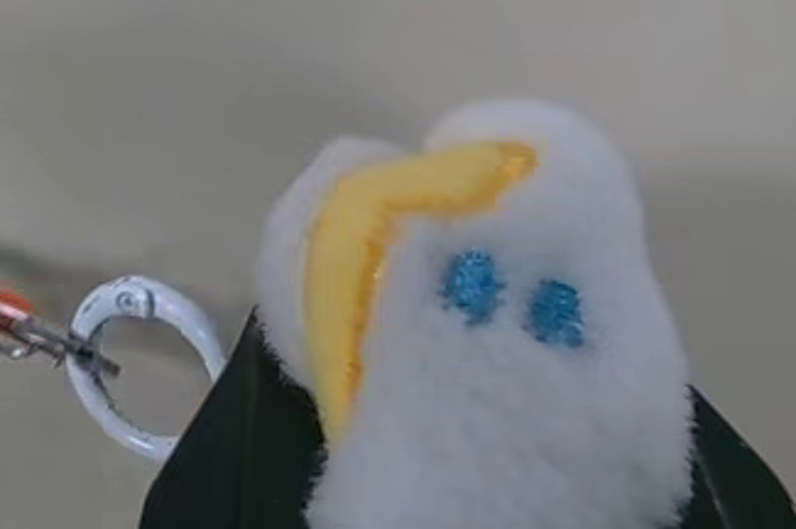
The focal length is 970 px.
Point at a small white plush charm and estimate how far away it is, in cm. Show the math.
Position in the image: (466, 309)
Opposite edges: (321, 471), (690, 421)
Apparent span = sqrt((690 - 321)**2 + (471 - 421)**2) = 372 px
Actual span ~ 2.6 cm
Depth = focal length * actual span / apparent span = 970 * 2.6 / 372 = 6.8 cm
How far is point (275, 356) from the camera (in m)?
0.078
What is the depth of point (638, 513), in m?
0.062
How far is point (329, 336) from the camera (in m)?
0.071
